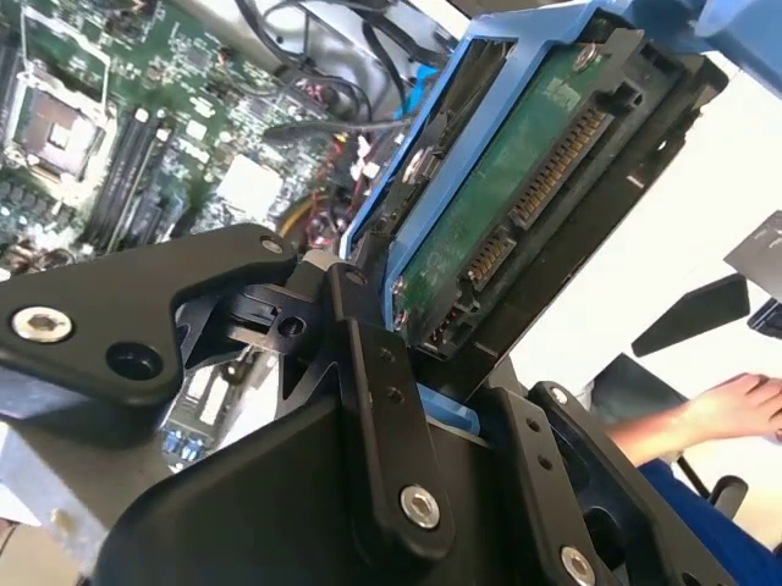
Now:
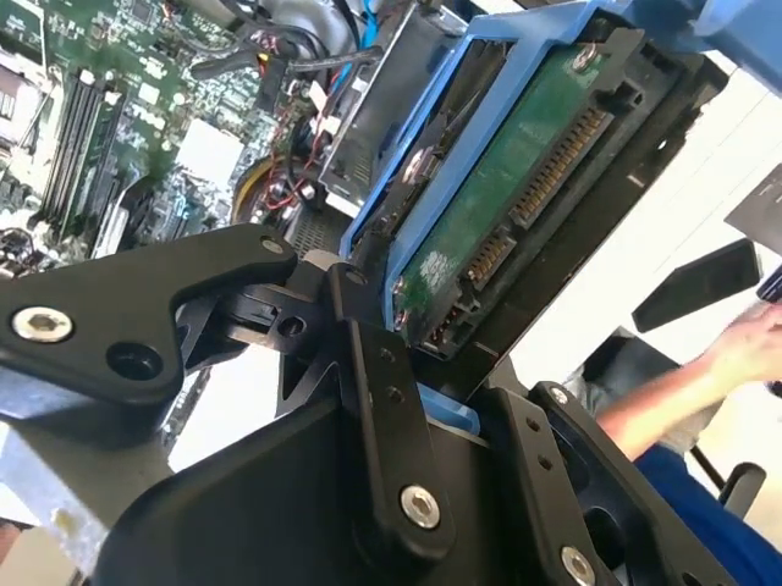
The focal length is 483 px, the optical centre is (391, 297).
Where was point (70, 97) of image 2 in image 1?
[122, 131]
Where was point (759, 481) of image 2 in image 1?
[742, 493]
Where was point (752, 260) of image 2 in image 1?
[744, 294]
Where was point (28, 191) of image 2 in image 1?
[74, 214]
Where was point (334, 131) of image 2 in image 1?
[372, 175]
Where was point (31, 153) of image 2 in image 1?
[80, 180]
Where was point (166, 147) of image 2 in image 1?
[209, 178]
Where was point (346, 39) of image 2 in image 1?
[384, 87]
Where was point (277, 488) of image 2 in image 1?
on the gripper
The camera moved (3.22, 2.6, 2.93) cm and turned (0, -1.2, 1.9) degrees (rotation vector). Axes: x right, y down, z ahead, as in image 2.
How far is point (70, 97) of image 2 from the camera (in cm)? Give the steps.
Match in image 1: (122, 131)
Lens distortion: small
Corrected for the turn = (122, 131) rotated by (0, 1.2, -1.9) degrees = (130, 142)
Shift in x = 130 − 70 = 60 px
Pixels from centre = 130 − 391 = -261 px
Depth = (focal length × move right − pixels from centre × move ahead) / shift = (483 × 3.22 − (-261) × 2.93) / 60 = (1555.26 − (-764.73)) / 60 = 2319.99 / 60 = 38.7 cm
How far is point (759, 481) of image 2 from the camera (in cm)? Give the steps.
Match in image 1: (742, 493)
Lens distortion: small
Corrected for the turn = (742, 493) rotated by (0, 1.2, -1.9) degrees = (764, 484)
Shift in x = 764 − 759 = 5 px, too small to triangulate
Estimated depth ≈ 101.3 cm
